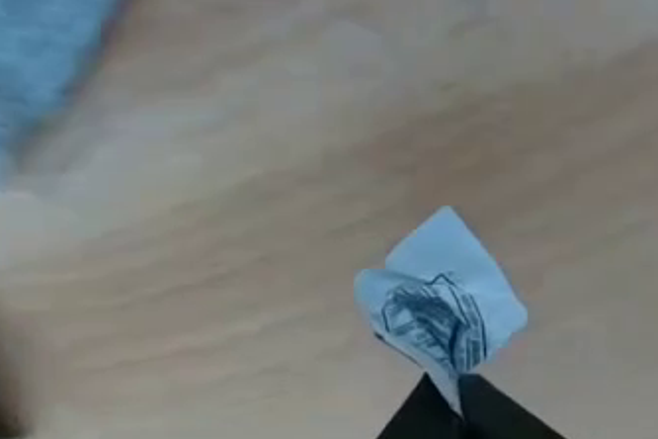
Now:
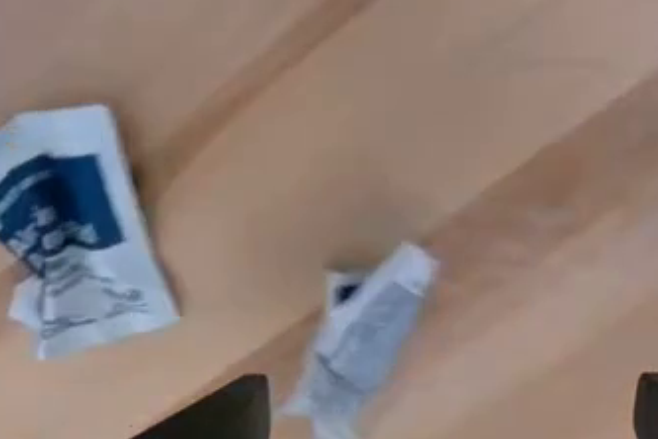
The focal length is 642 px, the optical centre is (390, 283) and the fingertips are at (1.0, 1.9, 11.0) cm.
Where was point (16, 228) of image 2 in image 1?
out of view
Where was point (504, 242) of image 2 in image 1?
out of view
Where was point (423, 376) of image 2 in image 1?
[115, 116]
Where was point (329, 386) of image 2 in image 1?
out of view
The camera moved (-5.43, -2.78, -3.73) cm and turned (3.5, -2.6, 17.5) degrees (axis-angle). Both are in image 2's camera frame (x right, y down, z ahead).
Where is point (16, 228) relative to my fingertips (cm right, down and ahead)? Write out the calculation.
Same point in image 1: out of view, so can't triangulate
Depth ≈ 11.5 cm
Right of the camera = (x - centre x) × depth / focal length = (16 - 390) × 11.5 / 642 = -6.7 cm
Down from the camera = (y - centre y) × depth / focal length = (228 - 283) × 11.5 / 642 = -1.0 cm
From the fingertips = (right, down, depth) - fingertips = (-6.7, -1.0, 11.5) - (1.0, 1.9, 11.0) = (-7.7, -2.9, 0.5) cm
Between the fingers? no
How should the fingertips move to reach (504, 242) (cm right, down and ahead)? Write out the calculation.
Same point in image 1: out of view, so can't triangulate
Depth ≈ 13.6 cm
Right of the camera = (x - centre x) × depth / focal length = (504 - 390) × 13.6 / 642 = 2.4 cm
Down from the camera = (y - centre y) × depth / focal length = (242 - 283) × 13.6 / 642 = -0.9 cm
From the fingertips = (right, down, depth) - fingertips = (2.4, -0.9, 13.6) - (1.0, 1.9, 11.0) = (1.4, -2.8, 2.6) cm
Between the fingers? no
